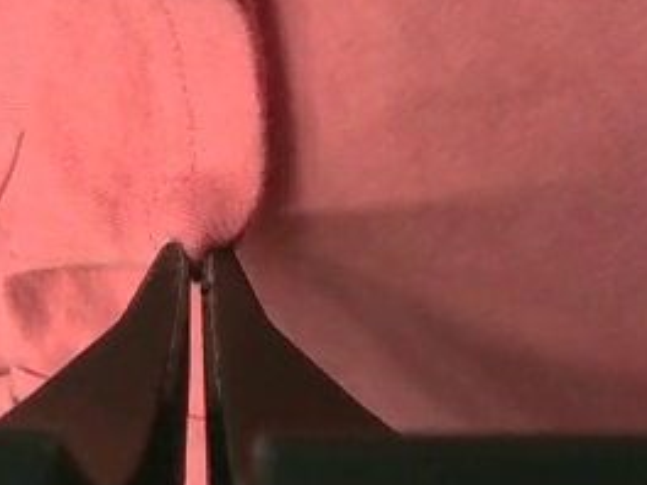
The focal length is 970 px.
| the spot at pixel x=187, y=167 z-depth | 6in |
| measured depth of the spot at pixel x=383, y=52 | 5in |
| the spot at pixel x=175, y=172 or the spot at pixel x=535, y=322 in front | the spot at pixel x=535, y=322 |
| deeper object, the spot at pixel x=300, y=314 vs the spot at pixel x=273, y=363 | the spot at pixel x=300, y=314 |
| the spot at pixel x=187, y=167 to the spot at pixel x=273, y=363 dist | 3in |
